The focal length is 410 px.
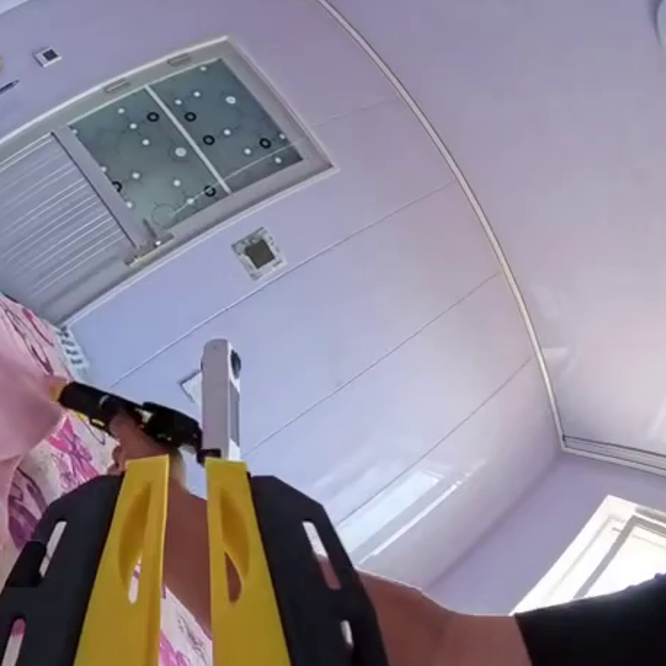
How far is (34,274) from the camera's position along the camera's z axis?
1.41m

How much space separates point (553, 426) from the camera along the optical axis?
2.76 m

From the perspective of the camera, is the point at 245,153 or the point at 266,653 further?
the point at 245,153

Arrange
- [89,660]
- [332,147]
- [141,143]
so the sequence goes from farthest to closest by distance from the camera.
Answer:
[332,147]
[141,143]
[89,660]

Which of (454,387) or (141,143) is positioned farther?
(454,387)

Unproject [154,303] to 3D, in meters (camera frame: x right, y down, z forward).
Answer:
(-0.727, -0.151, 1.629)

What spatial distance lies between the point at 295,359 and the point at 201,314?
46.8cm

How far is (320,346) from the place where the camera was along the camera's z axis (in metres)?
1.94

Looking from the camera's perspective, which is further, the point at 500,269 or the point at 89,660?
the point at 500,269

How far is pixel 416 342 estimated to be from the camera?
7.174ft

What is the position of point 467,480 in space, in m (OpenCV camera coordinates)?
(0.837, 0.806, 2.339)

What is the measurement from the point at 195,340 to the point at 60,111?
49.37 inches

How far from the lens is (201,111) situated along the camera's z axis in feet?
5.90

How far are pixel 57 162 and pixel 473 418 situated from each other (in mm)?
2468

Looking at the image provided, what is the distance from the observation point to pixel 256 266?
6.022ft

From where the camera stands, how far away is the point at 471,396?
2361 mm

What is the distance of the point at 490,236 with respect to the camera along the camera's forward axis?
2521mm

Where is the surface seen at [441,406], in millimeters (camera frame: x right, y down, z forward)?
(600, 368, 2250)

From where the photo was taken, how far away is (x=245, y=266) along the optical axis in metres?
1.81

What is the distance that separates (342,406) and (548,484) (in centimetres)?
161.7

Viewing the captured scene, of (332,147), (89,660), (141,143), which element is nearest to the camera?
(89,660)

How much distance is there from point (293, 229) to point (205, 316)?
0.58 metres

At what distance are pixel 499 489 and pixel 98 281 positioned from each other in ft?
8.33
